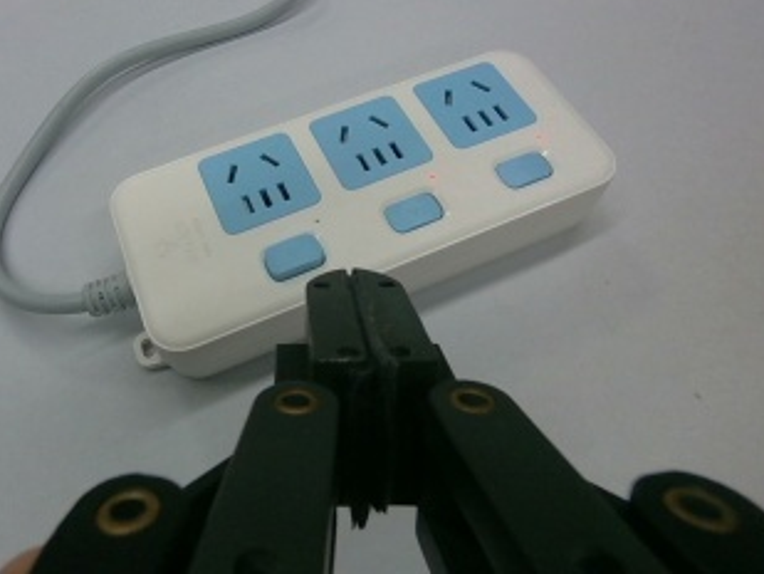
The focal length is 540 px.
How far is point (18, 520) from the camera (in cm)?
16.3
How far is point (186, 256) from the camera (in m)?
0.171
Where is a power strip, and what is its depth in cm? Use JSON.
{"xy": [446, 169], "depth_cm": 18.2}
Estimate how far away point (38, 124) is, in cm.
24.1
